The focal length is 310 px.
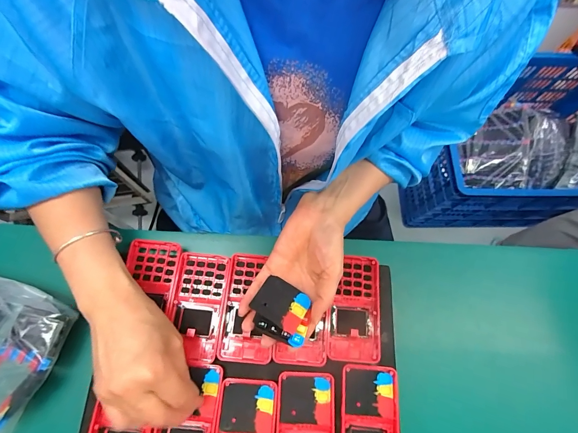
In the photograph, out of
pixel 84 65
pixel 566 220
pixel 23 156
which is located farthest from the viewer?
pixel 566 220

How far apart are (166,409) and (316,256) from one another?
199 millimetres

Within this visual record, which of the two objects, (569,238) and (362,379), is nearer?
(362,379)

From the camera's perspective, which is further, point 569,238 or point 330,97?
point 569,238

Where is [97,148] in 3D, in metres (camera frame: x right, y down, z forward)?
(-0.222, -0.079, 0.354)

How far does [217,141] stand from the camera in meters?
0.301

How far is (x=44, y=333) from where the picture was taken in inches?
12.58

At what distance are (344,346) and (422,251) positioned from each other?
0.969 metres

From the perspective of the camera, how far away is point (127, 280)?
301mm

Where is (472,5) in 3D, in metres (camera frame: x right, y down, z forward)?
(0.119, -0.137, 0.198)

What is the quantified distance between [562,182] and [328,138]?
3.575 feet

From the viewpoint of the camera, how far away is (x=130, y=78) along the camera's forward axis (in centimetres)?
27.4

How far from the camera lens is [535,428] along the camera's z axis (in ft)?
2.477

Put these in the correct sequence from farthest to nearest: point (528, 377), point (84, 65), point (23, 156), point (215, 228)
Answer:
point (528, 377), point (215, 228), point (23, 156), point (84, 65)

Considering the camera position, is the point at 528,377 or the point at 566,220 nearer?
the point at 528,377

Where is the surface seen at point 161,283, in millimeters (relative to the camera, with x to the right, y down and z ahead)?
(-157, 82, 377)

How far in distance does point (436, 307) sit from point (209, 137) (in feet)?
3.543

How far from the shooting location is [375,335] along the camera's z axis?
1.199ft

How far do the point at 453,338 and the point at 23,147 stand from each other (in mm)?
1176

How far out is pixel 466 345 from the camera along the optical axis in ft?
3.222

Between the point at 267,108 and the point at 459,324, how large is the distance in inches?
42.17

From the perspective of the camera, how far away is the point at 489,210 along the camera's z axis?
3.324ft

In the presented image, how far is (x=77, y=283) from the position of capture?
0.965 ft
